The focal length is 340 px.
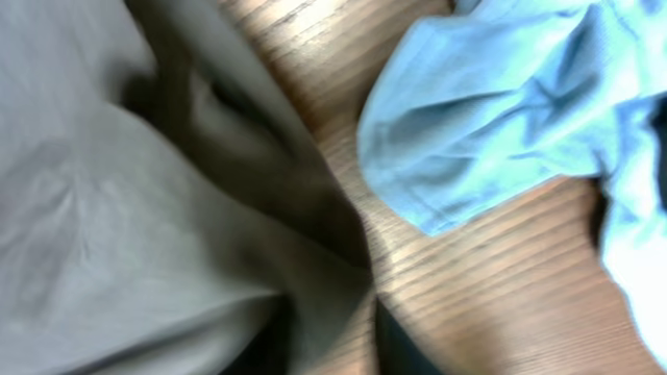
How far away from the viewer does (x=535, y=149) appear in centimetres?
15.0

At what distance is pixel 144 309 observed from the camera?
212mm

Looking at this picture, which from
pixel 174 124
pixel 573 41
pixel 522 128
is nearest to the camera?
pixel 573 41

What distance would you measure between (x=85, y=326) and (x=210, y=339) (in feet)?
0.27

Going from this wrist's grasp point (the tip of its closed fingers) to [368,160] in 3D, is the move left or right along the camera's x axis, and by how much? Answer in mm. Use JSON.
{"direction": "right", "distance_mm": 19}

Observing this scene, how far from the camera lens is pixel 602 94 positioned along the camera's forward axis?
0.398ft

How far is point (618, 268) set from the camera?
177 millimetres

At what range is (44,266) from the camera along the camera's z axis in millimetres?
209

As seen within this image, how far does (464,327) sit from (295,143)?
6.48 inches

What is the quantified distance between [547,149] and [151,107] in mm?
189

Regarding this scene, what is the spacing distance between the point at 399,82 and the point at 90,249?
200 mm

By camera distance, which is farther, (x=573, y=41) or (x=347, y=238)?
(x=347, y=238)

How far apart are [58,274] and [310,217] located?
0.546 feet

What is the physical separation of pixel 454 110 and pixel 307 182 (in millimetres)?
78

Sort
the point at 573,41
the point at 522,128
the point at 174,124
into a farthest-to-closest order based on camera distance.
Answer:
1. the point at 174,124
2. the point at 522,128
3. the point at 573,41

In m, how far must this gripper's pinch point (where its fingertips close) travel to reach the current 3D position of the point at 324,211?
0.09

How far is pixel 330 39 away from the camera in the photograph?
15.3 cm

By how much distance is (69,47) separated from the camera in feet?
0.52

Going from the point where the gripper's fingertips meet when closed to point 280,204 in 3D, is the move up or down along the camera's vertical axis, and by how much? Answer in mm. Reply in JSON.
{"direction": "up", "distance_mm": 25}

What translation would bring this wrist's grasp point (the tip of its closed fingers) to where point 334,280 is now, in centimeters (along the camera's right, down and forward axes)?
(0.2, 2.0, 10.0)

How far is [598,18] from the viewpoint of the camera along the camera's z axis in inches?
4.39

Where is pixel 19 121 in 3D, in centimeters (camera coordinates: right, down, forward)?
(-16.2, -3.4, 17.4)

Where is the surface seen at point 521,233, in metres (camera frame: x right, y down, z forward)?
(0.107, 0.027, 0.188)

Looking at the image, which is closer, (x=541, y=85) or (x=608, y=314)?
(x=541, y=85)

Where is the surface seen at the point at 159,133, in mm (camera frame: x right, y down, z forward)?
(-87, -27, 171)

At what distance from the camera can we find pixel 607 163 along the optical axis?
5.72 inches

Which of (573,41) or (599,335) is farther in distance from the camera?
(599,335)
